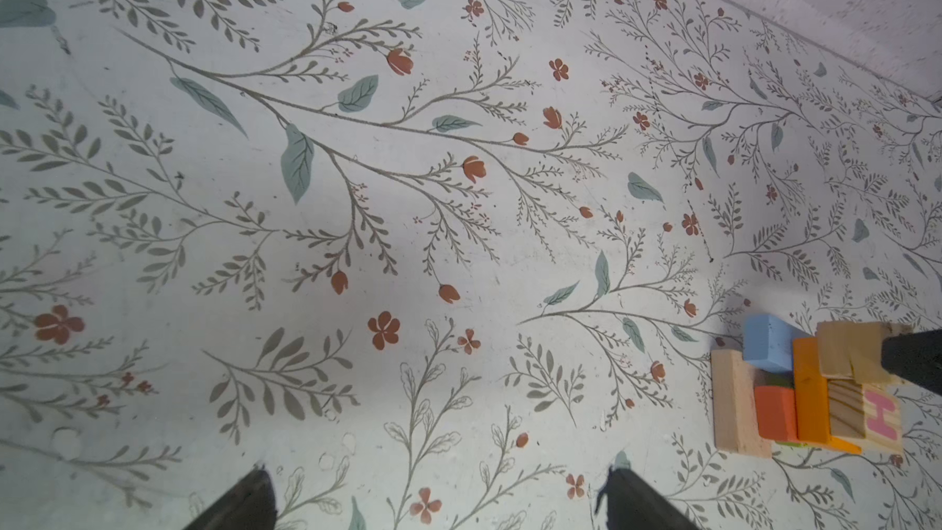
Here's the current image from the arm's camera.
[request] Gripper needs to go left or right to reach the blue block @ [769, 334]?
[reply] Right for the blue block @ [769, 334].
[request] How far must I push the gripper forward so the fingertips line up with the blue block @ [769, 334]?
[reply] 0.120 m or so.
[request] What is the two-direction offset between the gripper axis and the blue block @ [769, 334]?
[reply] Move 0.205 m right and 0.035 m down.
